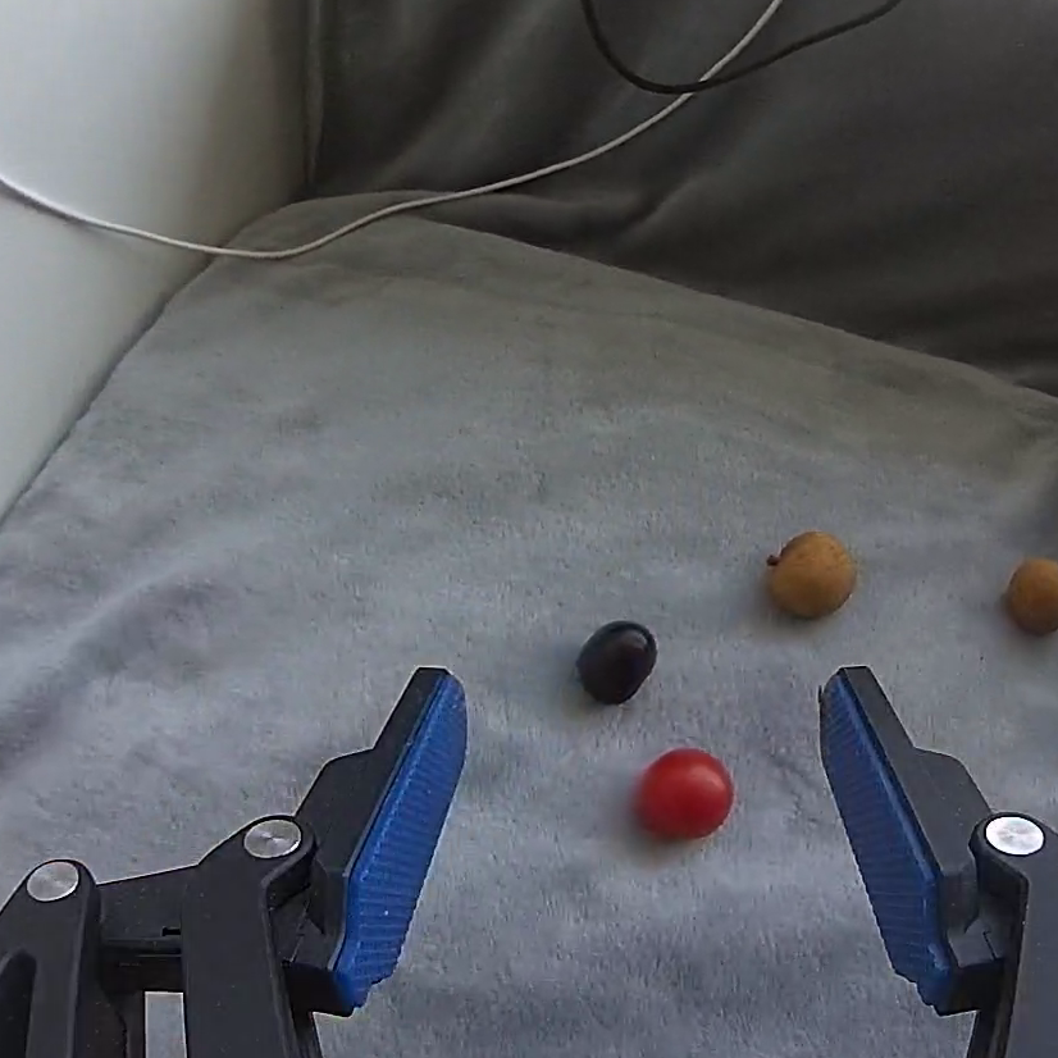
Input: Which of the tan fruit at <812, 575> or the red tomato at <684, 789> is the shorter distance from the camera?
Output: The red tomato.
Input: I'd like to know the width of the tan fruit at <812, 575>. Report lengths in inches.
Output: 1.1 inches.
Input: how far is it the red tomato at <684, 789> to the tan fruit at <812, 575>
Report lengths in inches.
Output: 3.3 inches.
